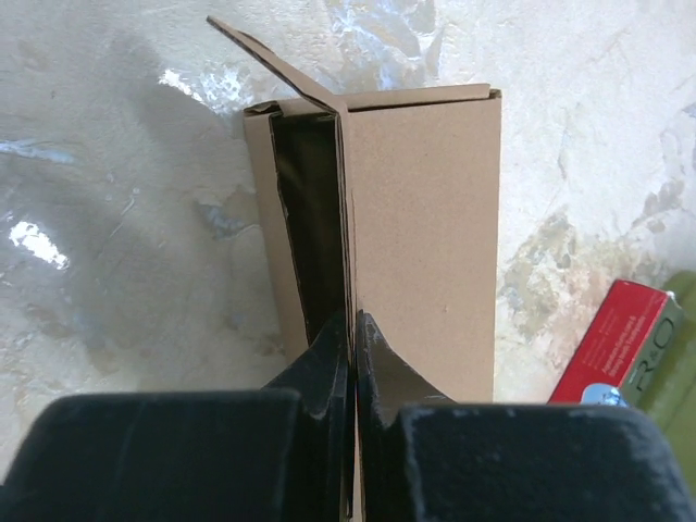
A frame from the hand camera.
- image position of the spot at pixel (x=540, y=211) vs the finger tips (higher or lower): higher
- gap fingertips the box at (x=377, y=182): 48mm
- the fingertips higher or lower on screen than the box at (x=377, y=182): lower
